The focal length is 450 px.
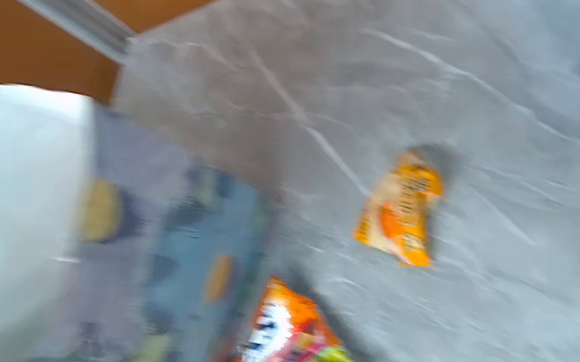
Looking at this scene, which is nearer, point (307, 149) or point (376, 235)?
point (376, 235)

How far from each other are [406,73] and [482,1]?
0.299 ft

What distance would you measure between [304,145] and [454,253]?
20.1cm

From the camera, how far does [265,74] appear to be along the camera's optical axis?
0.563m

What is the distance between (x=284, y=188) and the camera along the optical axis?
47.8 centimetres

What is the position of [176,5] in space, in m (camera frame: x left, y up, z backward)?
(0.175, 0.260, -0.752)

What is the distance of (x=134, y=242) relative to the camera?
0.889 ft

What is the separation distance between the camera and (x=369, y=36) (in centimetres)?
47.9

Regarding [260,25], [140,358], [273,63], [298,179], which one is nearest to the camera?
[140,358]

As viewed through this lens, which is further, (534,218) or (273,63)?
(273,63)

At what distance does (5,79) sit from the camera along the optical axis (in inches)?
27.52

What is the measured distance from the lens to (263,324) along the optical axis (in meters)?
0.389

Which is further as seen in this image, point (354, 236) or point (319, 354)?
point (354, 236)

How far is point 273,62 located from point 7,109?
340 millimetres

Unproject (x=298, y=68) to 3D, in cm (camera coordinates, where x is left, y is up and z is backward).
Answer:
(-1.3, 12.2, -53.1)

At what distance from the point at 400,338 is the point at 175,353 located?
17.0 cm

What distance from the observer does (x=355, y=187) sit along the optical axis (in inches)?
16.64

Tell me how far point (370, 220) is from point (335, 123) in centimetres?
12.5

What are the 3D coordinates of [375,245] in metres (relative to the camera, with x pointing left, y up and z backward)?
(-0.075, -0.052, -0.376)

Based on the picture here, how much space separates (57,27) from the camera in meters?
0.768

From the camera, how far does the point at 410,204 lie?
34.9 cm

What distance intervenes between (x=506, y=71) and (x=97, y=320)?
1.140 ft

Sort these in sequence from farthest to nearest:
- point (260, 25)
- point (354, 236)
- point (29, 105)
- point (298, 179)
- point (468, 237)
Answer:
point (260, 25)
point (298, 179)
point (354, 236)
point (468, 237)
point (29, 105)
